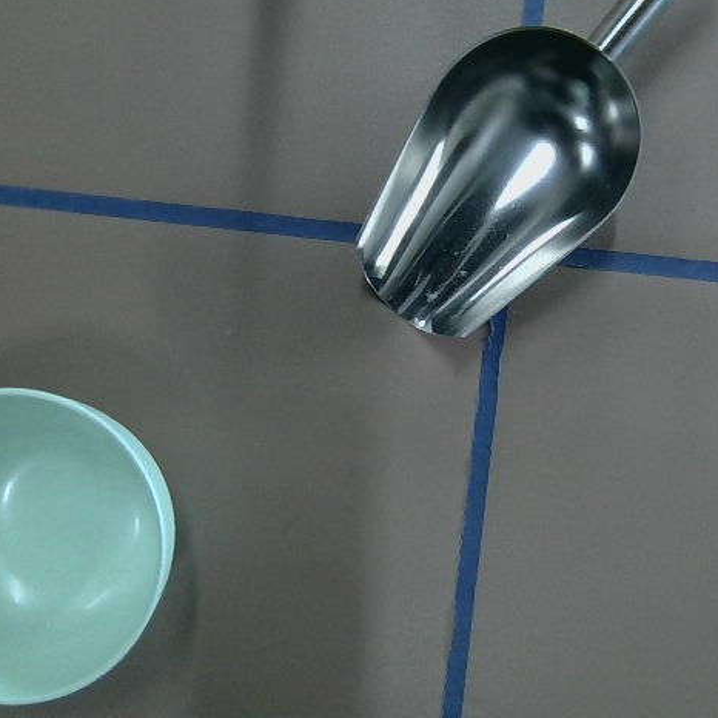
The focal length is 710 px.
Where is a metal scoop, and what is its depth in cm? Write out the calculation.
Location: (520, 154)
Endpoints: (438, 89), (621, 193)
Span in pixels = √((621 - 438)² + (193 - 89)²) = 210 px
Physical span ≈ 9.5 cm
Distance from the camera = focal length × physical span / span in pixels = 710 × 9.5 / 210 = 32.1 cm
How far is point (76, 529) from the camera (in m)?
0.357
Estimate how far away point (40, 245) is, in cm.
36.2
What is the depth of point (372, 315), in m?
0.358
